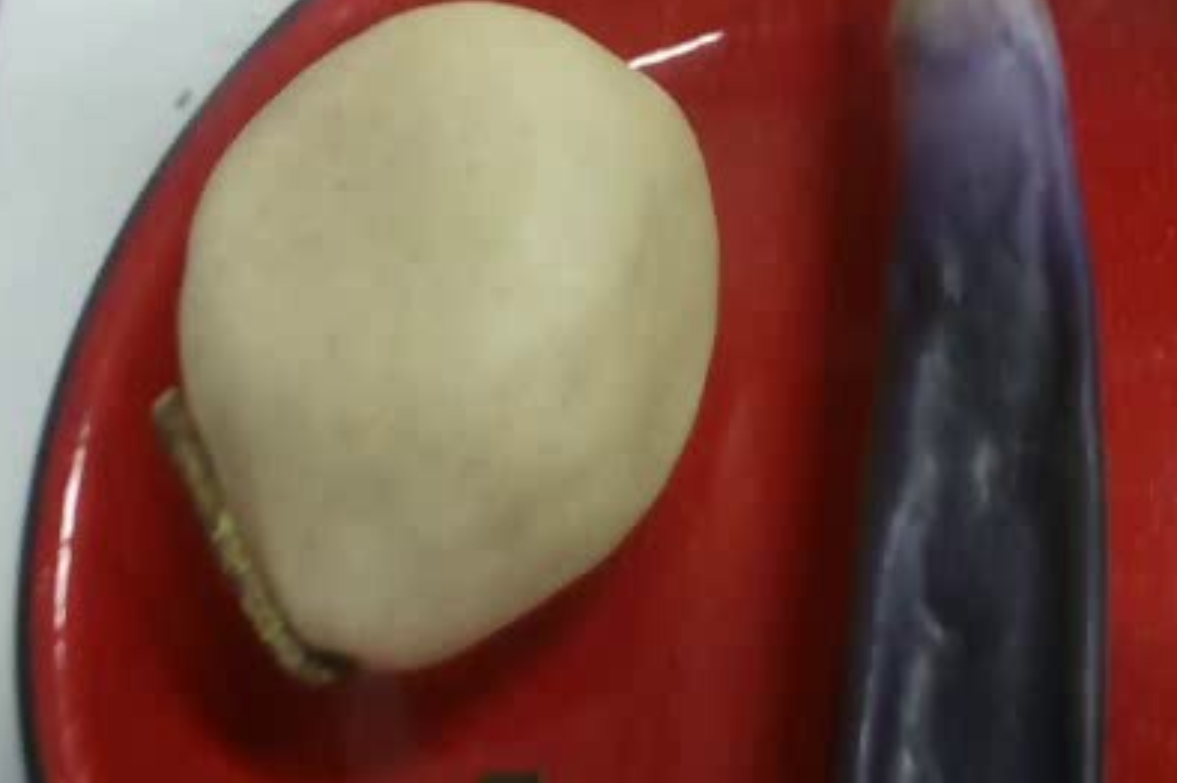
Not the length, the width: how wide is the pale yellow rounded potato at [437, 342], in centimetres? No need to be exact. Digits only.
8
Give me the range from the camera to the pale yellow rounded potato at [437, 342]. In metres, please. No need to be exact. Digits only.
0.22
